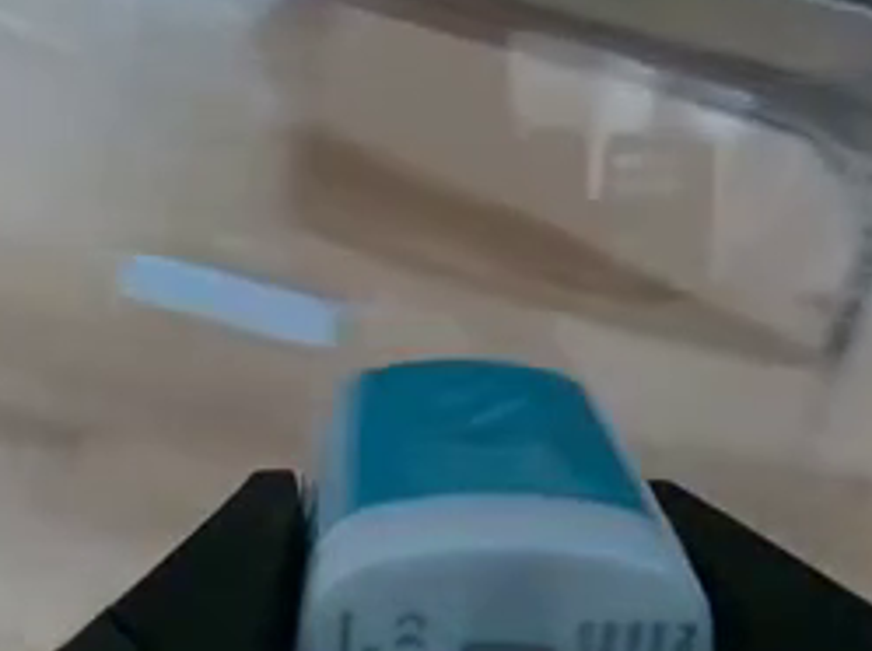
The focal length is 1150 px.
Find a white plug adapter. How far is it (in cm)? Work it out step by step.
Position in the image: (495, 551)
Edge pixels: (302, 617), (709, 617)
Apparent size = 709 - 302 = 407 px
Physical size ≈ 2.9 cm
Distance = focal length × physical size / apparent size = 1150 × 2.9 / 407 = 8.2 cm
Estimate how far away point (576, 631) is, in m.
0.079
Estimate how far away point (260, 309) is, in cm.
21.3
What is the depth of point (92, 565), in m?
0.227
